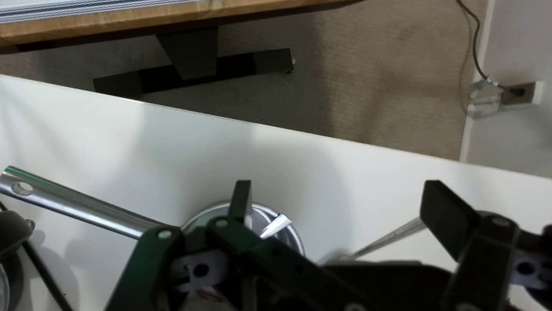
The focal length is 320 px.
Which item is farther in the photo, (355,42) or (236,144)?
(355,42)

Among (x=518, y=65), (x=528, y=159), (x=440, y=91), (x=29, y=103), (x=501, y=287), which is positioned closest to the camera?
(x=501, y=287)

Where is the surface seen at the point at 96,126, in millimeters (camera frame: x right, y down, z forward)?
(-220, -38, 384)

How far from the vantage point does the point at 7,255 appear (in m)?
0.353

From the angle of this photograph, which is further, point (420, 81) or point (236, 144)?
point (420, 81)

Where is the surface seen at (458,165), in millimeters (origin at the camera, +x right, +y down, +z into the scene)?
(271, 12, 475)

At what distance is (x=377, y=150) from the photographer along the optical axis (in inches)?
17.78

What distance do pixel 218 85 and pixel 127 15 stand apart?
2.707 feet

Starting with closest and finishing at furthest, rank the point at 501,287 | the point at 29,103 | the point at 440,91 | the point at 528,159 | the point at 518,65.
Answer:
the point at 501,287 → the point at 29,103 → the point at 528,159 → the point at 518,65 → the point at 440,91

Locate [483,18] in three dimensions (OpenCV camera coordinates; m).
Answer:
(0.921, -0.625, 1.421)

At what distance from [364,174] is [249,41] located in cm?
94.4

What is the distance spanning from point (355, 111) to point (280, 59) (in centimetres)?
39.1

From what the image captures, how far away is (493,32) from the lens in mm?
1390

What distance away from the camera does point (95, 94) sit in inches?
15.08

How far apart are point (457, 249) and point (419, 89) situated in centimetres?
141.5

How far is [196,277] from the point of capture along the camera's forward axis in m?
0.114

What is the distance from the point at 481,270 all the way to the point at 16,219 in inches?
15.05

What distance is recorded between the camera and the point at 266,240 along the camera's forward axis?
99 mm

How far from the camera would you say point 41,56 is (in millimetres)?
1124

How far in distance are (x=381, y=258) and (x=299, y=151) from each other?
0.199 meters

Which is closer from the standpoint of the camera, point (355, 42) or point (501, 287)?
point (501, 287)

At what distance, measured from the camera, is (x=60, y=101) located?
376 mm

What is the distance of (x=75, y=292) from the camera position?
38.7cm
